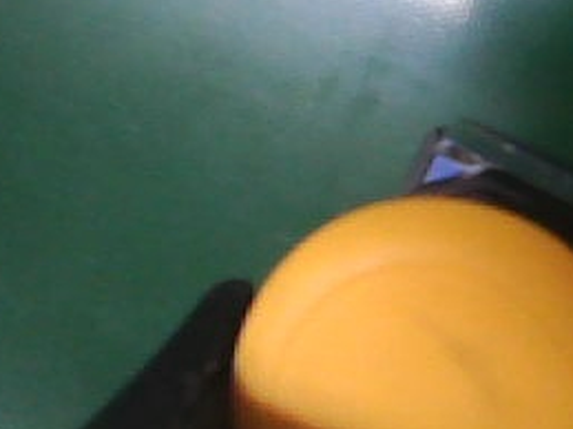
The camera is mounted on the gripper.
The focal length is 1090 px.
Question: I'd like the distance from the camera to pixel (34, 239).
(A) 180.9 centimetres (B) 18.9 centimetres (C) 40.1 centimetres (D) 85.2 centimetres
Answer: (B)

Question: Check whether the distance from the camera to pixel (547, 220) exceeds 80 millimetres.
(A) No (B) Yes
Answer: (B)

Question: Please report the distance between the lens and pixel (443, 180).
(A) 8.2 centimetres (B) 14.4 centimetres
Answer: (B)

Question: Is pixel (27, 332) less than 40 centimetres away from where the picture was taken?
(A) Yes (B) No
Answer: (A)

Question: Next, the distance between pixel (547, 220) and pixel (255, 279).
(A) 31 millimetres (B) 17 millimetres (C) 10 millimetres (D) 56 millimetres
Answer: (D)

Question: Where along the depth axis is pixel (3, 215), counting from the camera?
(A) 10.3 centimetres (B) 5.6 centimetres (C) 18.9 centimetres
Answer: (C)

